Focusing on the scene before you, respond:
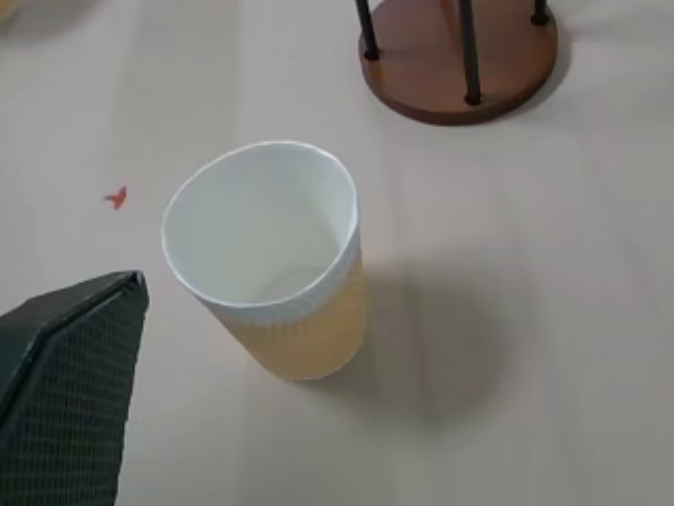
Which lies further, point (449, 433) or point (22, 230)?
point (22, 230)

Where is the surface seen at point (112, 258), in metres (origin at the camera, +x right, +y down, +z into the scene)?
(-0.105, 0.002, 0.393)

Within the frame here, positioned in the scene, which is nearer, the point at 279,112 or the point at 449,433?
the point at 449,433

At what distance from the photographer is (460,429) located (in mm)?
323

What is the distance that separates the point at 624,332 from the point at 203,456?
0.574 ft

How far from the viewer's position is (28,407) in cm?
7.0

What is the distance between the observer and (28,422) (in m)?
0.070

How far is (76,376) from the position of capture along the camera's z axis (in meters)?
0.081

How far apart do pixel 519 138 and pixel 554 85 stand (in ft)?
0.121

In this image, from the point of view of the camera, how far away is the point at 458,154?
39.3 centimetres

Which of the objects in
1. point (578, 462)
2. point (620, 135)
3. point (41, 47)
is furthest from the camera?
point (41, 47)

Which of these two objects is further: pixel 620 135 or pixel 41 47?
pixel 41 47

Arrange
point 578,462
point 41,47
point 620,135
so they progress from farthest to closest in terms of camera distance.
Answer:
point 41,47 > point 620,135 > point 578,462

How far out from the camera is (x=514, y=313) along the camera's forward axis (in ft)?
1.132

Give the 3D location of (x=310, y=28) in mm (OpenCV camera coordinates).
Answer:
(-14, -123, 453)

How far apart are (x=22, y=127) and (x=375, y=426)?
0.260m

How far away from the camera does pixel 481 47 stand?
1.358 feet

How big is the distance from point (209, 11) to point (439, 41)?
0.456ft

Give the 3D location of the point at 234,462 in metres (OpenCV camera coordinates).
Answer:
(-0.040, 0.082, 0.331)

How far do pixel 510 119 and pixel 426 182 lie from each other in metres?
0.054

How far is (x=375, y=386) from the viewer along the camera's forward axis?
33.7 cm

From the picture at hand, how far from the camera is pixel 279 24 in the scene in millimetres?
459
